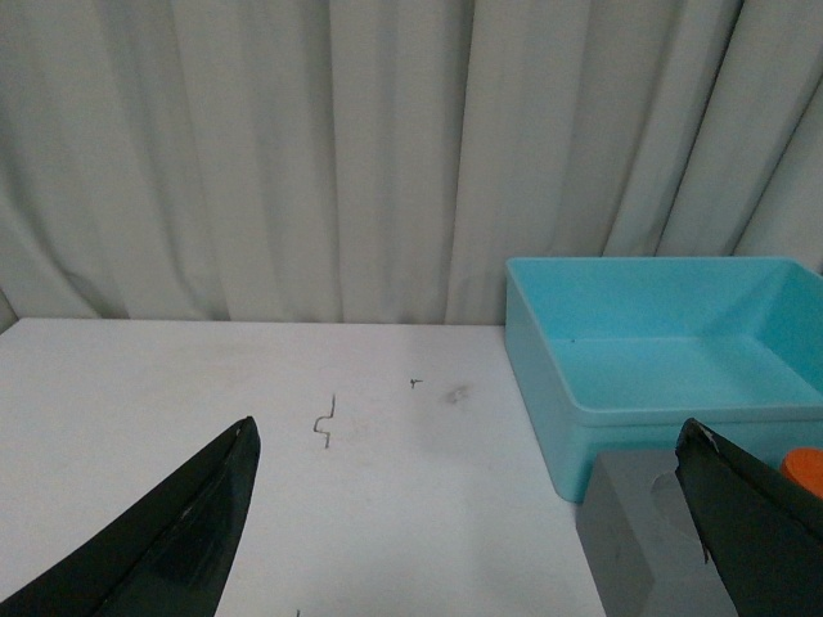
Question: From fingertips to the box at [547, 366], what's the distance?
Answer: 32.2 centimetres in a straight line.

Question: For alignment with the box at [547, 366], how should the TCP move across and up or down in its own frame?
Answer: The gripper should go 10.0 centimetres right and 16.9 centimetres down.

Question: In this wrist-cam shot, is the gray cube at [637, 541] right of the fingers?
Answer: Yes

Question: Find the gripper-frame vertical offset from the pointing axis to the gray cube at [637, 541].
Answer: Go 18.2 centimetres down.

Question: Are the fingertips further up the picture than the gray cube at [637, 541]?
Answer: Yes.

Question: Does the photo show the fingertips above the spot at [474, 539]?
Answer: Yes.

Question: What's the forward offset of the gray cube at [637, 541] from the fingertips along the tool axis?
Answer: Roughly 10.5 centimetres ahead of the tips.

